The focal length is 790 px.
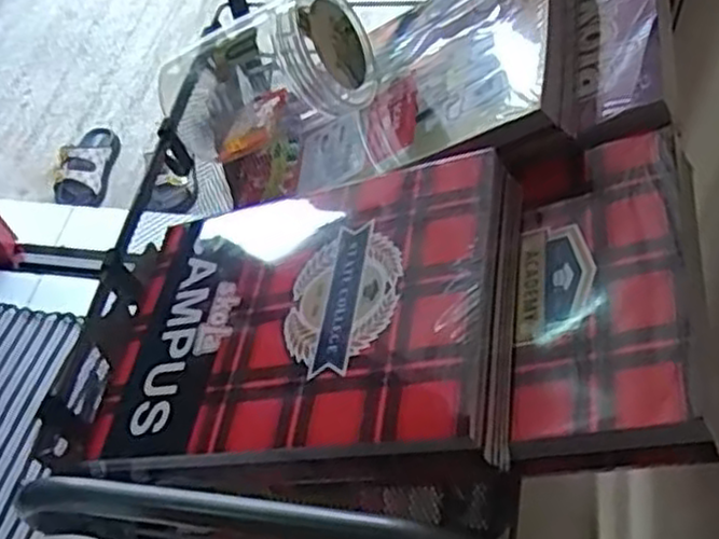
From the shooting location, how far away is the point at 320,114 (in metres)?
0.552

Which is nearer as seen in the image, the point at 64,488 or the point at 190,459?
the point at 64,488

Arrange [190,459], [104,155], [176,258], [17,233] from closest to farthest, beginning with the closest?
[190,459] < [176,258] < [17,233] < [104,155]

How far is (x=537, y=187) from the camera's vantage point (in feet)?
1.458

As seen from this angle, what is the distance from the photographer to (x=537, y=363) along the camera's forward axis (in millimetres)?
378

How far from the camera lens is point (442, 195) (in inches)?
16.87

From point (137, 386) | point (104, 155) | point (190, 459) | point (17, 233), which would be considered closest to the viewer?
point (190, 459)

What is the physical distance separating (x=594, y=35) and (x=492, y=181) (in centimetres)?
13.3

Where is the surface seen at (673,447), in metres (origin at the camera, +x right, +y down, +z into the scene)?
(0.134, 0.076, 0.332)

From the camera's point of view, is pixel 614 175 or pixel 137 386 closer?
pixel 614 175

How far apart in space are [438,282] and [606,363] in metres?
0.090

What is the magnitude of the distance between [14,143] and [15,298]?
0.503 metres

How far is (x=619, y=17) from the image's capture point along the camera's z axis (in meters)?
0.466

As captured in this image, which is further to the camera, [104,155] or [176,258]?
[104,155]

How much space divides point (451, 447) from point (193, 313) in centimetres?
19.5

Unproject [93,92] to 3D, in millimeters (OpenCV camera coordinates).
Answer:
(-594, -396, 1783)

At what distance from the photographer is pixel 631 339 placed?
355 mm

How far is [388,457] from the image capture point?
0.370 m

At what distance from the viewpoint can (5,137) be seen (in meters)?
1.775

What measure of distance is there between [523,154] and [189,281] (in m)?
0.217

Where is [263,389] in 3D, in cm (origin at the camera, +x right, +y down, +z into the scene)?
(-5.0, 6.3, 41.4)

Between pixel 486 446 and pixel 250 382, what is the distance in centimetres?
13.5

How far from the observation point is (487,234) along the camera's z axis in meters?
0.404
